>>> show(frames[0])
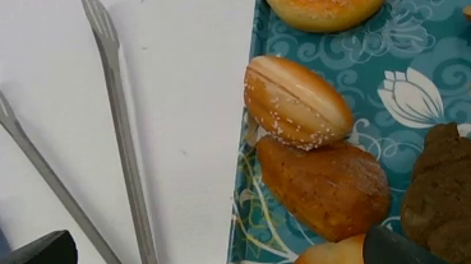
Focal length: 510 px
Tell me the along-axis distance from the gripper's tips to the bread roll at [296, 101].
14.6 centimetres.
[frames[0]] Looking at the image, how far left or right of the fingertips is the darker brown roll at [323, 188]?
Right: 5.9 centimetres.
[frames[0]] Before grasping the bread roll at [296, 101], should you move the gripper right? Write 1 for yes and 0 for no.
1
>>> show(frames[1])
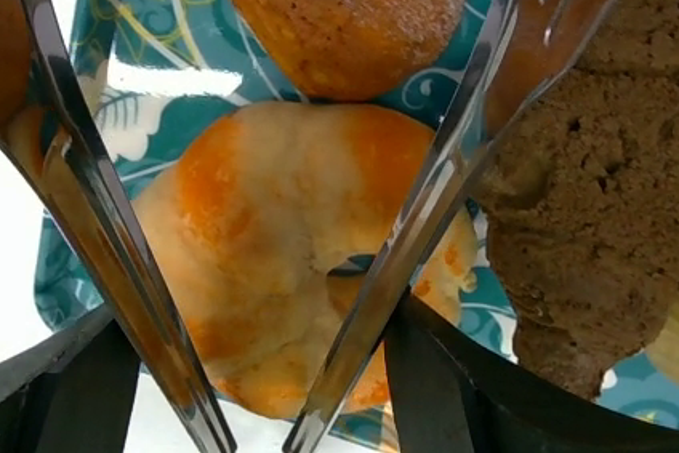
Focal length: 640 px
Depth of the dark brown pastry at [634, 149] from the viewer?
14.0 centimetres.
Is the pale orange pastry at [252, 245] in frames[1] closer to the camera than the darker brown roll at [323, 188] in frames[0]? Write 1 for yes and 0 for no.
1
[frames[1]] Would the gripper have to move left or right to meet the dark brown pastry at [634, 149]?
Right.
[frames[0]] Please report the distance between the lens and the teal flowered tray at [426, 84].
32.8 centimetres.
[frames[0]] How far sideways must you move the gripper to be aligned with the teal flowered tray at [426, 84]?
Right: 13.0 centimetres.
